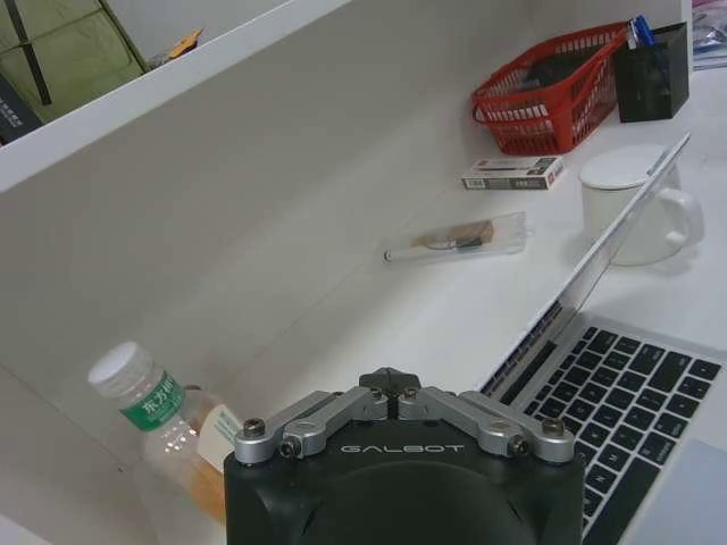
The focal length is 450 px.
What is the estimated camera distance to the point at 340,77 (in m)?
0.561

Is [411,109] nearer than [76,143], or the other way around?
[76,143]

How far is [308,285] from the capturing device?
0.593 m

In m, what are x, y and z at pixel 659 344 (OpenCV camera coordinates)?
(0.261, 0.059, 0.387)

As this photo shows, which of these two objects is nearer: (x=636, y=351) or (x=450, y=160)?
(x=636, y=351)

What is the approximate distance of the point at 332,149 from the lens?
577 millimetres

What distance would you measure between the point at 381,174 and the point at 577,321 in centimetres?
32.9

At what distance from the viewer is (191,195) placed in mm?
485

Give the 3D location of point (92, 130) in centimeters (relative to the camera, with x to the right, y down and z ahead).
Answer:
(-14.0, -7.7, 23.1)

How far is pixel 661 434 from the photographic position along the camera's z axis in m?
0.334

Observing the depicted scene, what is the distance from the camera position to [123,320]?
18.46 inches

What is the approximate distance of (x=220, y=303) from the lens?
1.730 ft

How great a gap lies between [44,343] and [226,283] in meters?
0.185

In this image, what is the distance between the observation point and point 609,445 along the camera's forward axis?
343 mm

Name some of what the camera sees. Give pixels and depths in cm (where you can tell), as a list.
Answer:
- keyboard (619, 397): 36.8 cm
- bagged pen (454, 239): 57.1 cm
- small box (511, 173)

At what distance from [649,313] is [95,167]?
1.802 ft

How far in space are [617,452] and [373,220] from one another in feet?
1.352

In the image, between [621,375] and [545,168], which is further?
[545,168]
